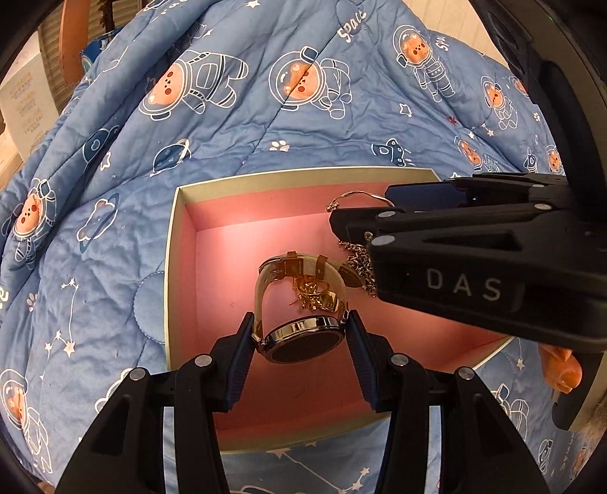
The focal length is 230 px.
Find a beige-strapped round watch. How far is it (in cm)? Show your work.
Pixel: (321, 280)
Endpoints: (297, 362), (313, 255)
Size in pixels = √((313 − 297)² + (362 − 255)²) = 108 px
Actual size ≈ 6.1 cm
Depth = focal length × actual size / size in pixels = 230 × 6.1 / 108 = 13.0 cm
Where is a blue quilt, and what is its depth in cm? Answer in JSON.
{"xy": [203, 89], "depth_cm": 17.1}
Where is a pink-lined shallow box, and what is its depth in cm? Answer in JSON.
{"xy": [230, 224], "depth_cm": 17.5}
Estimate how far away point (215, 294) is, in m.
0.148
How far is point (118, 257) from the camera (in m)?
0.149
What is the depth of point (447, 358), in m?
0.137
